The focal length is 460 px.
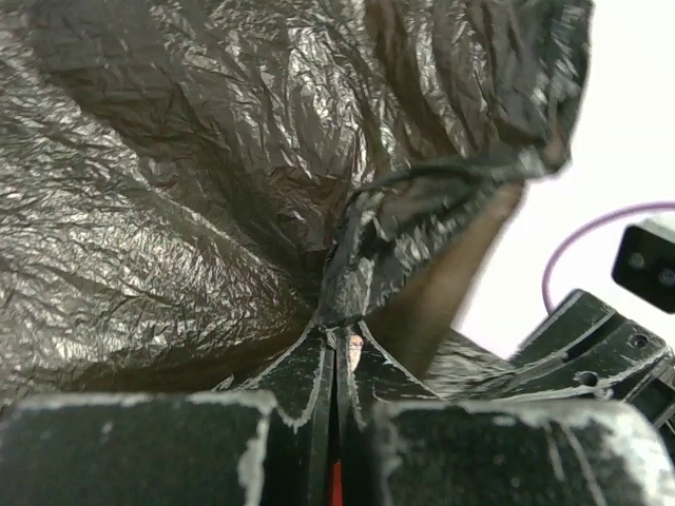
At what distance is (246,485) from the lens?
31 mm

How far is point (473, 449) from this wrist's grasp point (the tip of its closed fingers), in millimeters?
119

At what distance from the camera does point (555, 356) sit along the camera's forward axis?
22.2 cm

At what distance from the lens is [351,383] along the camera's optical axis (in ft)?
0.271

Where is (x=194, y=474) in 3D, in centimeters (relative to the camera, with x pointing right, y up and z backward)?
(-1.0, -1.5, -3.0)

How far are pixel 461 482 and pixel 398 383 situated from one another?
53 mm

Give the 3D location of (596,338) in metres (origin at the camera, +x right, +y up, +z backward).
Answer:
(0.129, -0.043, -0.224)

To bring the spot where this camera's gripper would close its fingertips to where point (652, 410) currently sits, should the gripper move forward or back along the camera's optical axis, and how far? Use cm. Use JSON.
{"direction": "forward", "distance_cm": 7.2}

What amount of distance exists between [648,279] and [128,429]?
0.915 feet

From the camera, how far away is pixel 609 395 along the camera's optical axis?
207mm

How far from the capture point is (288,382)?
0.271 feet

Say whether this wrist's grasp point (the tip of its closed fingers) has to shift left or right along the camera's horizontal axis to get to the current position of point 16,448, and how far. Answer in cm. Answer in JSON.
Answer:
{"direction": "left", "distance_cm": 2.2}

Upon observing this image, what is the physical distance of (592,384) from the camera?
0.210 metres

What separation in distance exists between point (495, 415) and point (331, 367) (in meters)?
0.061

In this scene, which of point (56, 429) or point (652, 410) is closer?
point (56, 429)

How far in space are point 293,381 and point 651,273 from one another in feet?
0.775

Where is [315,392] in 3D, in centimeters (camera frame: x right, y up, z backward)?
(-0.4, -2.4, -7.8)

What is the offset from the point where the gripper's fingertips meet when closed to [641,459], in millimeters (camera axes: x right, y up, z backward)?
(21, 5, 119)

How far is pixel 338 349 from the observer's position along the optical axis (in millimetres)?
100

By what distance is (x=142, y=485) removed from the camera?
3.0 cm

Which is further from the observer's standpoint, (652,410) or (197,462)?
(652,410)

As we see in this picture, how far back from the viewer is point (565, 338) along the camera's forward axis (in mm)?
229
